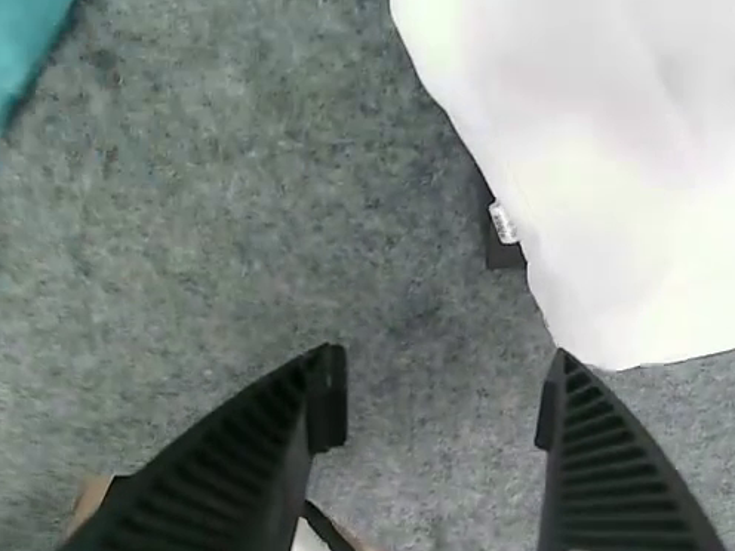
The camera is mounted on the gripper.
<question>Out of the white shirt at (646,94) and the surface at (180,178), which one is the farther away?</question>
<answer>surface at (180,178)</answer>
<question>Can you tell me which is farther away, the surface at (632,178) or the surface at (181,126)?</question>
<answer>surface at (181,126)</answer>
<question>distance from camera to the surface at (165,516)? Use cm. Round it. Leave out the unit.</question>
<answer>9</answer>
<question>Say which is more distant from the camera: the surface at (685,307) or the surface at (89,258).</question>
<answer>surface at (89,258)</answer>
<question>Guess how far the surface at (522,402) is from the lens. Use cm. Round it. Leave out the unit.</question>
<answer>25</answer>
